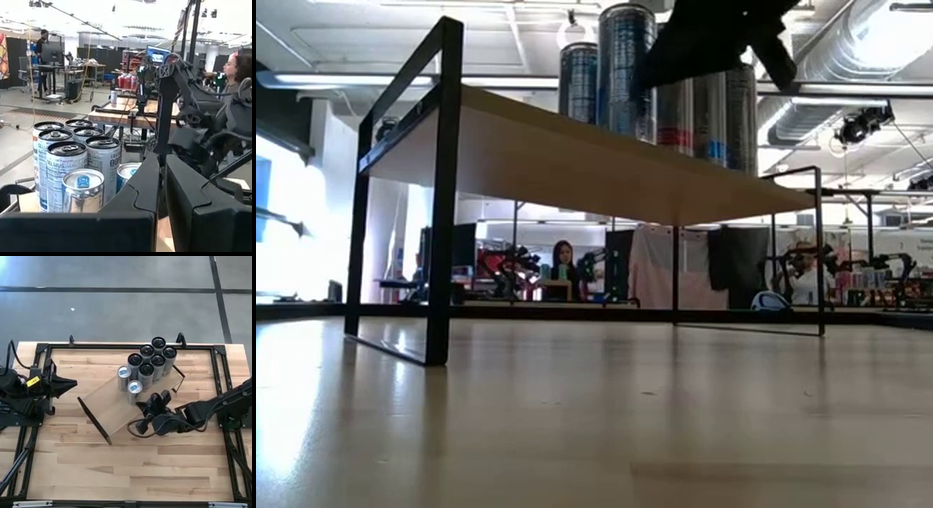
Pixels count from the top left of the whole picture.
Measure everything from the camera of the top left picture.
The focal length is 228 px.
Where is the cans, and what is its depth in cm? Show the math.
Location: (71, 176)
Opposite edges: (63, 190), (104, 190)
Size in the image = 104 − 63 = 41 px
Real size ≈ 4.9 cm
Depth = focal length × real size ÷ size in the image = 228 × 4.9 ÷ 41 = 27.2 cm
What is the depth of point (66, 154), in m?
0.300
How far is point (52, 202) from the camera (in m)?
0.324
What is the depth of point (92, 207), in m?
0.278
